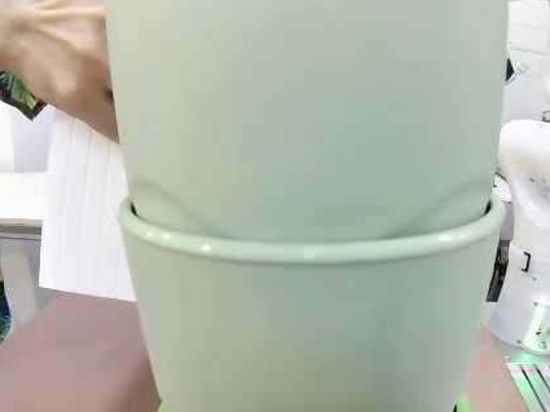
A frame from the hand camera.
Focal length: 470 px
Prompt: Depth estimate for point (529, 222), please. Reply in plain English.
Response: Around 71.7 cm.

Prompt: Please compare point (3, 195) and point (114, 362) and say which is nearer to the camera. Reply in plain English.
Response: Pretty sure it's point (114, 362).

Prompt: Next: point (540, 262) or point (117, 350), which is closer to the camera? Reply in plain English.
Response: Point (117, 350) is closer.

Prompt: How far is point (532, 340) to point (117, 350)? Reply in plain English.
Response: That's roughly 68.1 cm.

Prompt: Point (532, 340) and point (488, 370): which of them is farther from the lens? Reply in plain English.
Response: Point (532, 340) lies farther out.

Prompt: Distance of point (529, 222) relative to point (3, 195)? Reply in plain English.
Response: The distance is about 136.0 cm.

